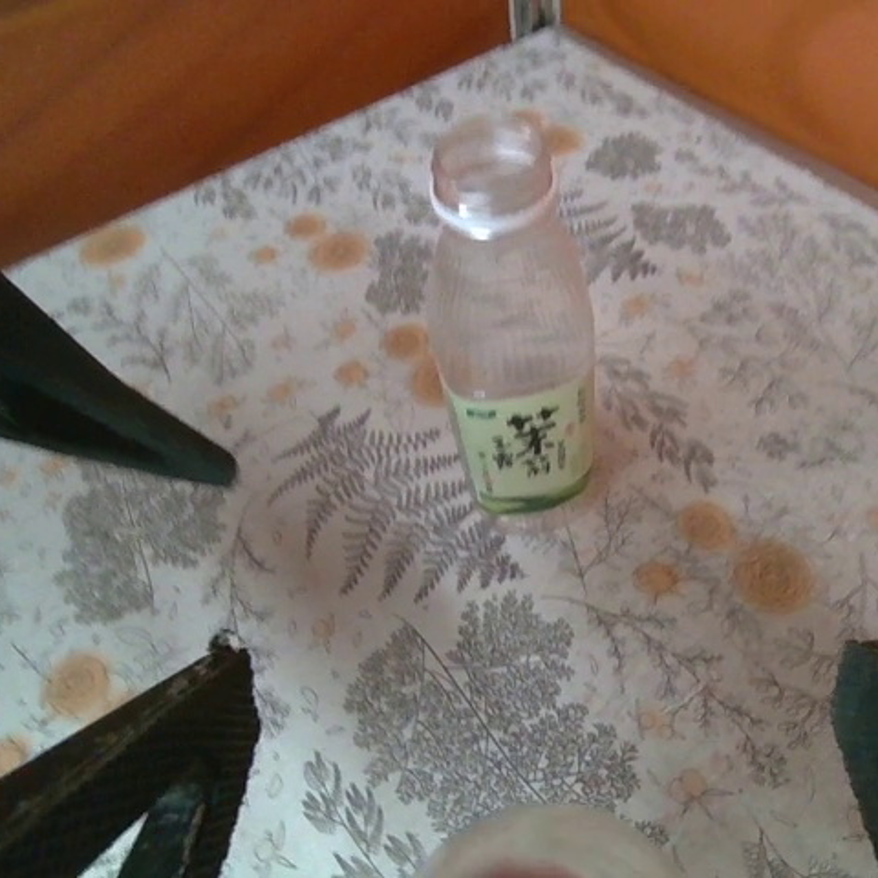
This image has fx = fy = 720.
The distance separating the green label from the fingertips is 8 inches.
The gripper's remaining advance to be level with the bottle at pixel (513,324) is 7 inches.
